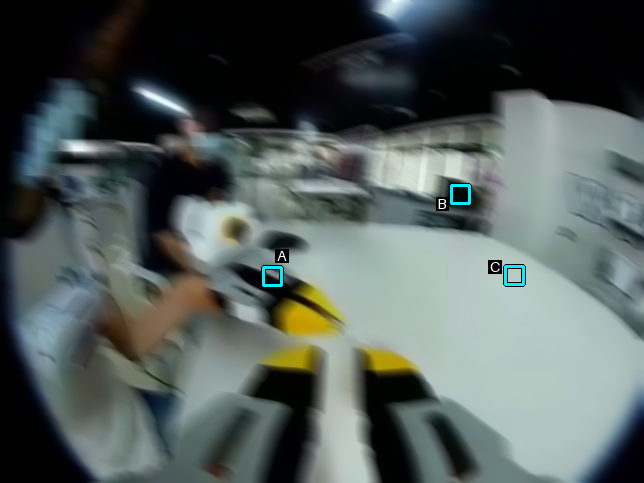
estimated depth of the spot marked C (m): 0.51
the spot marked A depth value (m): 0.22
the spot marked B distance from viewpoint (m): 2.93
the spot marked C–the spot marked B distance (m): 3.00
